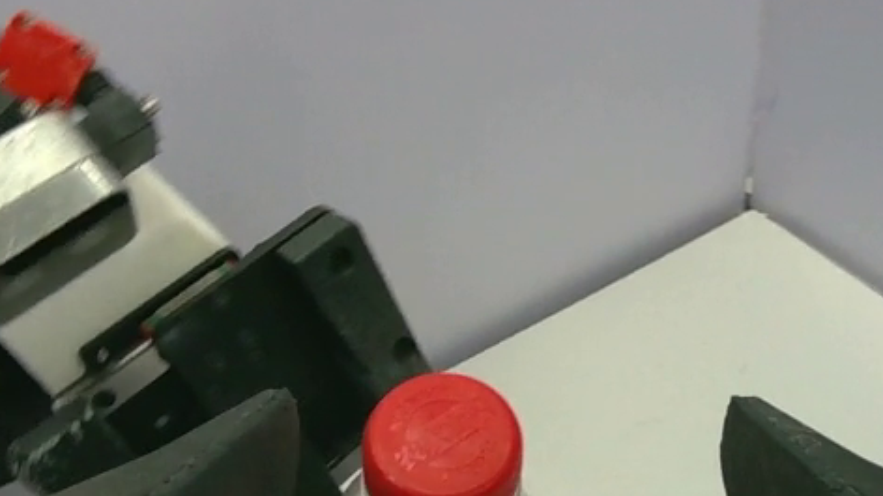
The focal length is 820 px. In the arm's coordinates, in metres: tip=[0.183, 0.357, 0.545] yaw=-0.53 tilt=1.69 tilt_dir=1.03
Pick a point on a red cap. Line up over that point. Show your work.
Red cap: pixel (444, 440)
Spot straight below the gripper: (512, 429)
Offset right in the image ≈ -0.012 m
Offset up in the image ≈ -0.003 m
Image right, in the arm's axes = (cos(yaw), sin(yaw)) = (cos(-0.53), sin(-0.53)) = (0.863, -0.506)
Image up, in the arm's axes = (-sin(yaw), cos(yaw)) = (0.506, 0.863)
Move = offset right × image right + offset up × image up = -0.012 × (0.863, -0.506) + (-0.003) × (0.506, 0.863) = (-0.012, 0.003) m
New position = tip + move = (0.183, 0.357) + (-0.012, 0.003) = (0.171, 0.360) m
Distance to move = √((-0.012)² + 0.003²) = 0.012 m
Lined up before moving (within 0.02 m)? 0.012 < 0.02, so yes
